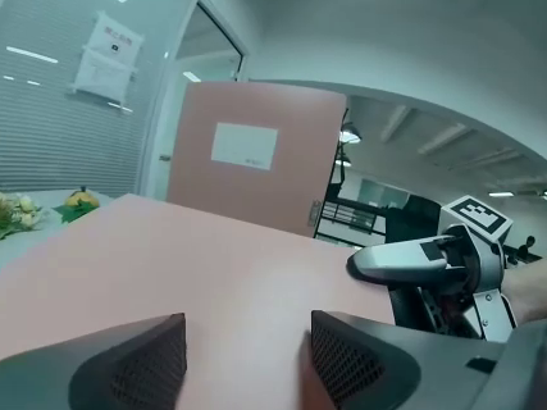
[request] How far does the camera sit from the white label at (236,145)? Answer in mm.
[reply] 259
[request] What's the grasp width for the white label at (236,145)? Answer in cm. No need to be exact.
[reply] 5
